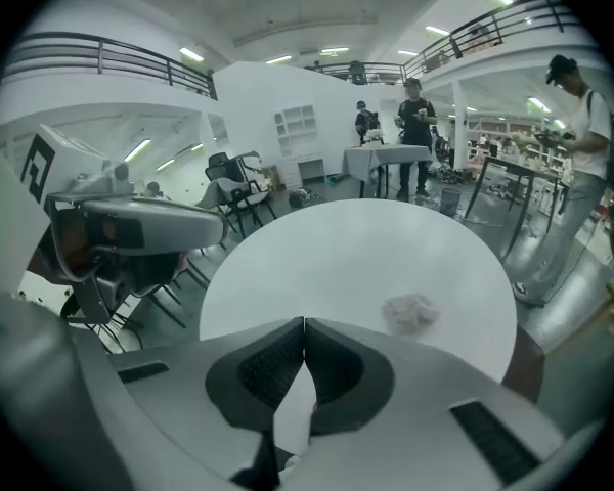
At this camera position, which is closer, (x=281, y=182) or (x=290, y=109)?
(x=290, y=109)

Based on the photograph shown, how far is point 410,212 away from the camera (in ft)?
1.19

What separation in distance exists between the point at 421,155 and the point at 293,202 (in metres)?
1.96

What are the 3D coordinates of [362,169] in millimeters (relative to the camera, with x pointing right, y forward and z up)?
(614, 1540, 831)

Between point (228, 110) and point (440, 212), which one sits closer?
point (440, 212)

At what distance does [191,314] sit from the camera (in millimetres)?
1067

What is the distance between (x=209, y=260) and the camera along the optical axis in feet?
5.66

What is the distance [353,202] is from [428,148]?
5.723 ft

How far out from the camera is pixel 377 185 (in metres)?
1.54

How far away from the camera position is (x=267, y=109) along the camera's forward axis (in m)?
3.11

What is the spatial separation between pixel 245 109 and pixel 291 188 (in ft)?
8.26

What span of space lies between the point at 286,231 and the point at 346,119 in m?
4.56

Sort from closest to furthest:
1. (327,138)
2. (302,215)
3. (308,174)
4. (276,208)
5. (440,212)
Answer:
(302,215)
(440,212)
(276,208)
(327,138)
(308,174)

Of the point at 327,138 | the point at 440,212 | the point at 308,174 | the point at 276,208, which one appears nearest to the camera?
the point at 440,212

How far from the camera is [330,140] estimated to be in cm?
361.6

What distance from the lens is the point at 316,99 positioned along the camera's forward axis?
3018 millimetres

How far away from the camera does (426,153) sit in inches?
51.29

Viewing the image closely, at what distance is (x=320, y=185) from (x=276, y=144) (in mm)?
1666

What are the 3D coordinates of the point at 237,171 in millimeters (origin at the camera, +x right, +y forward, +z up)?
(-1333, 2663, 1434)

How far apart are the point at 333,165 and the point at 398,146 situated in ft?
9.43

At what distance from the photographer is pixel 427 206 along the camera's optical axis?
1831 millimetres

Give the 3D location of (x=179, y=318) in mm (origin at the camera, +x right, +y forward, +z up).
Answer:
(-1094, 1040, -642)

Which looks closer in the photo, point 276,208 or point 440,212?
point 440,212
